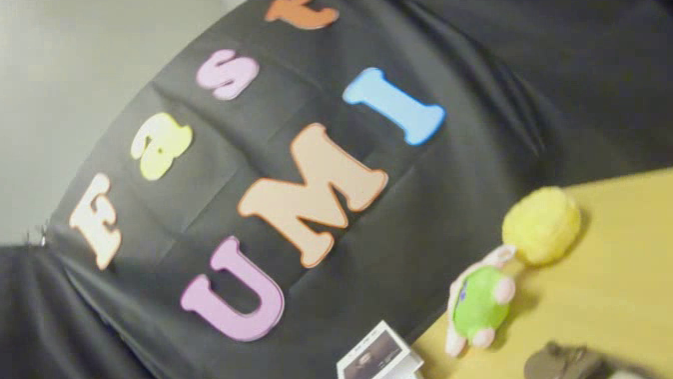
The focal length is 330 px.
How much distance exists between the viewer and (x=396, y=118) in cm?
101.6

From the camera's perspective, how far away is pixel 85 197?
1.093 meters

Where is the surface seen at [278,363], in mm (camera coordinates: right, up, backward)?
(-181, -621, -881)

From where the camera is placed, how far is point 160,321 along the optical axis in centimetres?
94.3

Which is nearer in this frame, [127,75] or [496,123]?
[496,123]

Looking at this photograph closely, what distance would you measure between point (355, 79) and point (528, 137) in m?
0.598

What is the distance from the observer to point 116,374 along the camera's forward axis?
741 millimetres

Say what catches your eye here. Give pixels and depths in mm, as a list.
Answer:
- fuzzy yellow ball (541, 225): 508 mm
- small plush toy (481, 304): 477 mm
- white storage box (377, 374): 480 mm

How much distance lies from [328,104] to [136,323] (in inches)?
43.70

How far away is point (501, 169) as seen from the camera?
0.904 metres

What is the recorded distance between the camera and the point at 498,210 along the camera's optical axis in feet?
2.953

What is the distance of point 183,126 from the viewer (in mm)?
1103

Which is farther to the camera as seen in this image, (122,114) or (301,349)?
(122,114)

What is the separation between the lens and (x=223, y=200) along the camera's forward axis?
102.0 cm

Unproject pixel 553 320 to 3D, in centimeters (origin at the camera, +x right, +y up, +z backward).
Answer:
(35.2, -20.7, -39.4)

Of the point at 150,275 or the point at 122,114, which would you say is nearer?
the point at 150,275

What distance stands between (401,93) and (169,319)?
3.880 feet

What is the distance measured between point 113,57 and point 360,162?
131.3 cm
